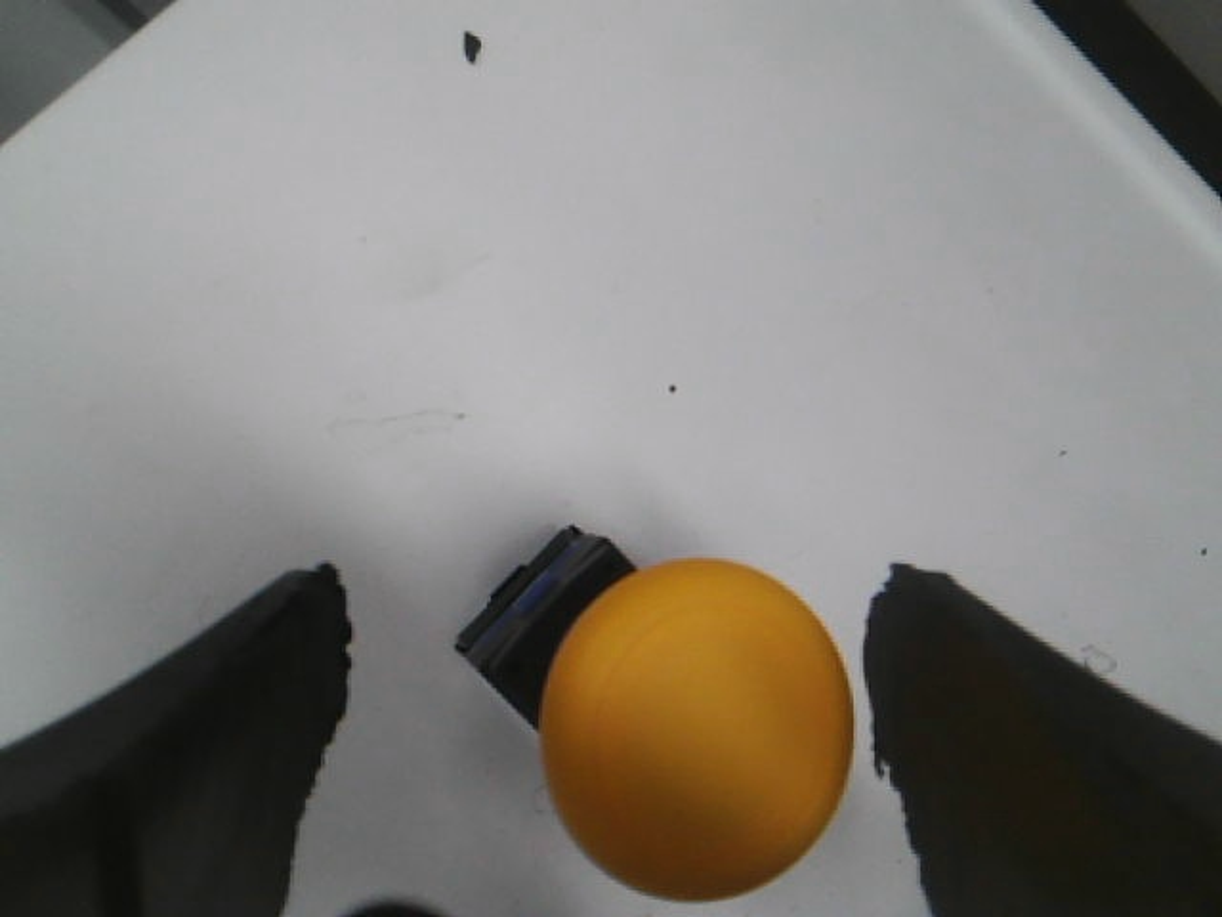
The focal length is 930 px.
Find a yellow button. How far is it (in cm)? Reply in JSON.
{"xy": [697, 721], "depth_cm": 10.9}
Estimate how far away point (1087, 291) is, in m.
0.227
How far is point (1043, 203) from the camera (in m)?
0.227
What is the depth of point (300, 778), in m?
0.107
